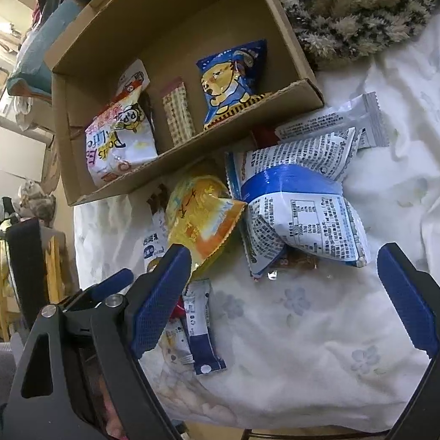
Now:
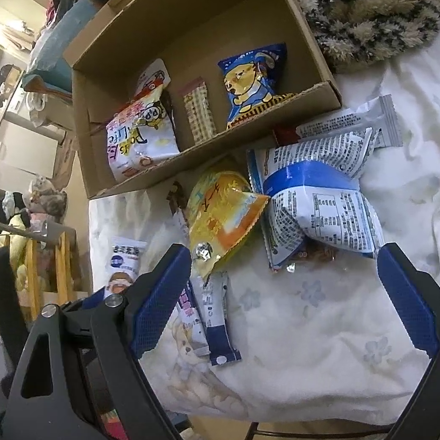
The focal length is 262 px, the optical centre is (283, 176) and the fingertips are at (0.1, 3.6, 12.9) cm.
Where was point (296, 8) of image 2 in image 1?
[274, 6]
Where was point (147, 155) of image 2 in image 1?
[125, 159]
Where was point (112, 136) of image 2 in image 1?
[91, 140]
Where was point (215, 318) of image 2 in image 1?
[198, 327]
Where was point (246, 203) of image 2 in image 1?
[223, 210]
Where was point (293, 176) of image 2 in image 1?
[270, 182]
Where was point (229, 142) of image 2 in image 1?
[207, 144]
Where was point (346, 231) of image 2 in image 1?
[327, 239]
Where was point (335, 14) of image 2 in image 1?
[317, 8]
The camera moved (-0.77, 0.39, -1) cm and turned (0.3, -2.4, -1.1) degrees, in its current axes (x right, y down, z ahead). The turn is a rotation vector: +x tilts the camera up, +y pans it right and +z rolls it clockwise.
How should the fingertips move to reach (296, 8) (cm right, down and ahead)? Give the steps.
Match in image 1: (274, 6)
Lens distortion: too large to triangulate
Depth by eye ≈ 15.3 cm
Right of the camera ≈ 0.8 cm
Down from the camera ≈ -11.5 cm
Offset = (right, down, depth) - fingertips = (0.8, -11.5, 15.3) - (0.1, 3.6, 12.9) = (0.7, -15.1, 2.4) cm
Would closing now pinch that exact spot? no
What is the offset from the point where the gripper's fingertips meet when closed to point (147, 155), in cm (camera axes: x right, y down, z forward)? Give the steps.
Match in image 1: (125, 159)
Lens distortion: too large to triangulate
Depth by eye ≈ 24.8 cm
Right of the camera ≈ -14.3 cm
Down from the camera ≈ -2.2 cm
Offset = (right, down, depth) - fingertips = (-14.3, -2.2, 24.8) - (0.1, 3.6, 12.9) = (-14.4, -5.8, 11.9) cm
Would closing now pinch that exact spot? no
